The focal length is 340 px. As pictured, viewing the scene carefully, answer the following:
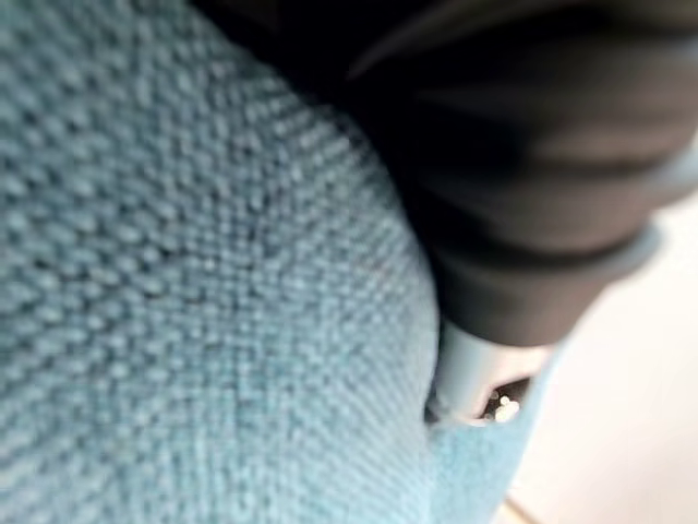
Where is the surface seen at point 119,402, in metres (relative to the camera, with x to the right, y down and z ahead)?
(-0.043, 0.022, 0.062)

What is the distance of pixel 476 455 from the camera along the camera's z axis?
0.104 metres

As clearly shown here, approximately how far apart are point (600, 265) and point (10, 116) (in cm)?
8.6

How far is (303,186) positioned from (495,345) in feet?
0.172

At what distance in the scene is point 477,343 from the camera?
7.5 centimetres

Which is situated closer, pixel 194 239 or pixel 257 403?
pixel 194 239

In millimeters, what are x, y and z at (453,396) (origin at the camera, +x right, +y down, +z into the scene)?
(24, 28, 84)

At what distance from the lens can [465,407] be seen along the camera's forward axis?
0.277 feet

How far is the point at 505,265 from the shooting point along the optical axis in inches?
2.42

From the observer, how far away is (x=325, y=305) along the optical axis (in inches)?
2.37

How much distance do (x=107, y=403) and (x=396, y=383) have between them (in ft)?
0.176

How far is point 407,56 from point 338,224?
0.028m

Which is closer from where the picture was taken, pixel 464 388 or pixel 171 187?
pixel 171 187

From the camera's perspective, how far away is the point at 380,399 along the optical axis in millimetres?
70

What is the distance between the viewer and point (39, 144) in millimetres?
39

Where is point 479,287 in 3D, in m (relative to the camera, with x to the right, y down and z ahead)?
(0.024, 0.001, 0.067)

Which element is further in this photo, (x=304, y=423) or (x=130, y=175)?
(x=304, y=423)

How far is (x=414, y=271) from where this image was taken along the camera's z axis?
0.071 metres

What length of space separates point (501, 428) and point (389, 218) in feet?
0.256

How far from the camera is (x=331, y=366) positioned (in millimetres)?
62

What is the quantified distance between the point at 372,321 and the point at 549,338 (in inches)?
1.53
